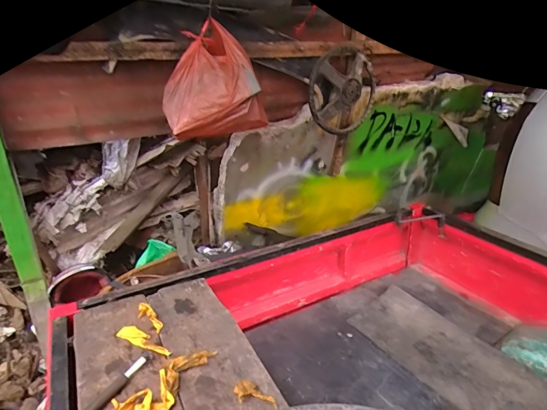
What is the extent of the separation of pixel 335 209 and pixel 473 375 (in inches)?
45.84

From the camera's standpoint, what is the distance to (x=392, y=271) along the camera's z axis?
162.0 centimetres

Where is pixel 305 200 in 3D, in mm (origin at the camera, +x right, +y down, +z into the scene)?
(175, -27, 2019)

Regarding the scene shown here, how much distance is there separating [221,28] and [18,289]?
55.45 inches

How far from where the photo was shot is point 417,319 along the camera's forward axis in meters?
1.319

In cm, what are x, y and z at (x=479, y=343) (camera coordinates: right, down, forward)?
(67.0, 45.0, 121.0)

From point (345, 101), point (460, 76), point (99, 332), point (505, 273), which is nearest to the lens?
point (99, 332)

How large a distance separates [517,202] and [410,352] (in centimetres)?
81.1

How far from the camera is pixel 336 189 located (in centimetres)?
207.1

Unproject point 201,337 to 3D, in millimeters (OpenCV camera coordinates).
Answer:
(-161, 299, 835)

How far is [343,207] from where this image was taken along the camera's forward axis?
215.5cm

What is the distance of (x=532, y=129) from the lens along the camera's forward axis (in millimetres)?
1457

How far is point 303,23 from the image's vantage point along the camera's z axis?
144.6 cm

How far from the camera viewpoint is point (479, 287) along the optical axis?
1481 mm

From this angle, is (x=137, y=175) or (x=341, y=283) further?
(x=137, y=175)

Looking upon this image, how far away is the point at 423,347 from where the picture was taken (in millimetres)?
1216

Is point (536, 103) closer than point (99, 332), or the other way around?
point (99, 332)

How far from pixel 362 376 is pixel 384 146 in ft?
4.237

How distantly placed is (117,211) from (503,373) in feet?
5.172

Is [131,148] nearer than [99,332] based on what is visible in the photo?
No

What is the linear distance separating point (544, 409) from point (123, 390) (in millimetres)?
1047

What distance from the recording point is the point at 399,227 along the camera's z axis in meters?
1.502

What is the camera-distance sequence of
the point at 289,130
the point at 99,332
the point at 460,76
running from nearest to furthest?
the point at 99,332, the point at 289,130, the point at 460,76
